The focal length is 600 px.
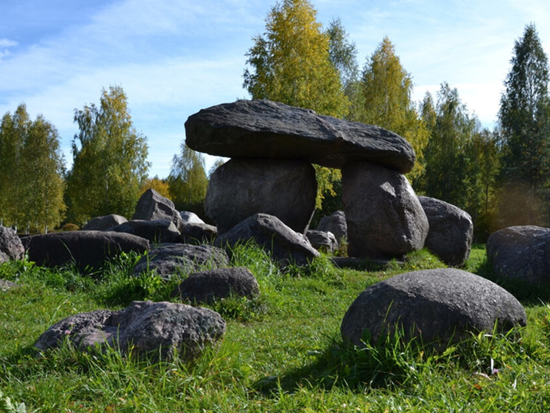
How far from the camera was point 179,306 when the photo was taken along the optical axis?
564 cm

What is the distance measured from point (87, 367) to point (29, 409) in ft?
2.73

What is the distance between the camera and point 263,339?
660cm

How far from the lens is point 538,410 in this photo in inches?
161

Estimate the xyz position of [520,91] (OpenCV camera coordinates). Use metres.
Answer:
(16.77, -7.87, 39.94)

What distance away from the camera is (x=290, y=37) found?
1065 inches

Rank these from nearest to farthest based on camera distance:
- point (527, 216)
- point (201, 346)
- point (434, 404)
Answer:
point (434, 404), point (201, 346), point (527, 216)

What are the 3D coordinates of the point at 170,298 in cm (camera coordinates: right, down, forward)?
(-144, 127, 832)

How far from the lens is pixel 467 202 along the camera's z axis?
4184cm

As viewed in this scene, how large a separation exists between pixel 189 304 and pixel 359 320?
3.11 meters

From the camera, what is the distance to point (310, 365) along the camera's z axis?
5381mm

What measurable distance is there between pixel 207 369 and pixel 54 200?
3527cm

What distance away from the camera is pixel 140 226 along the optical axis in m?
14.5

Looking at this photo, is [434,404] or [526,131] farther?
[526,131]

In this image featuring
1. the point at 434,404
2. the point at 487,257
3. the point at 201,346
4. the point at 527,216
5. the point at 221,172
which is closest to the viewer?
the point at 434,404

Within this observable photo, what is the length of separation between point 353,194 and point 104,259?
5882 millimetres

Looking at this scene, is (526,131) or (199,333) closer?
(199,333)

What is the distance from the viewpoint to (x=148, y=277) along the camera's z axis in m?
8.98

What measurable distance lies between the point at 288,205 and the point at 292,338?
303 inches

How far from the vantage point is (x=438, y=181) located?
4206cm

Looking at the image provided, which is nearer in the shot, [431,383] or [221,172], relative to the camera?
[431,383]

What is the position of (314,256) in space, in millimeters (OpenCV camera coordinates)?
(756, 960, 11360)

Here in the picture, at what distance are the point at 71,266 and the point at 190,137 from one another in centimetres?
404
